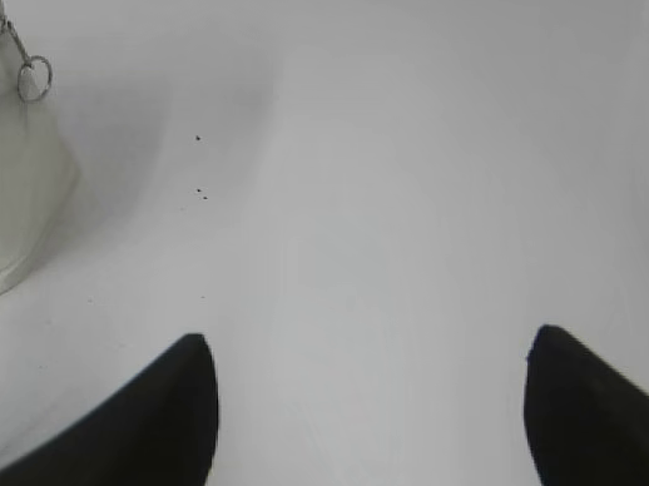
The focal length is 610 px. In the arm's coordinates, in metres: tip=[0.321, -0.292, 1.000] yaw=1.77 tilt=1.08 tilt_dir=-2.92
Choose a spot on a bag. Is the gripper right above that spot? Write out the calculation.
Bag: pixel (9, 177)
Going straight down, the gripper lands: below the image
Gap right in the image ≈ -0.208 m
Gap up in the image ≈ 0.198 m
Image right, in the arm's axes = (cos(yaw), sin(yaw)) = (cos(1.77), sin(1.77)) = (-0.198, 0.980)
Image up, in the arm's axes = (-sin(yaw), cos(yaw)) = (-0.980, -0.198)
Move = gap right × image right + gap up × image up = -0.208 × (-0.198, 0.980) + 0.198 × (-0.980, -0.198) = (-0.153, -0.243) m
New position = tip + move = (0.321, -0.292) + (-0.153, -0.243) = (0.168, -0.535) m
Distance to move = √((-0.153)² + (-0.243)²) = 0.287 m
Lined up (within 0.02 m)? 0.287 ≥ 0.02, so no
